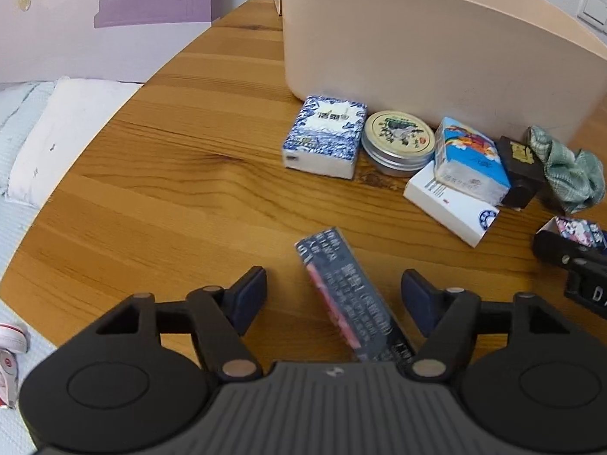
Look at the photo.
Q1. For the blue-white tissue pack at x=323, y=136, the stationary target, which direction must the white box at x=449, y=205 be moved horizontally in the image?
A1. left

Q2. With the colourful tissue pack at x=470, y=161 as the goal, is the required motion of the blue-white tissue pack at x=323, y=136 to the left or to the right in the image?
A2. right

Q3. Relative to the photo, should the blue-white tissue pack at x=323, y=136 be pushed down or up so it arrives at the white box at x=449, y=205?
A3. down

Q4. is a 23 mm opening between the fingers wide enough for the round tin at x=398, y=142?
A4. No

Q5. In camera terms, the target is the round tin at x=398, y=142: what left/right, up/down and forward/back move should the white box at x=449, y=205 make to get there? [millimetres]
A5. 28 left, then 43 up, then 24 forward

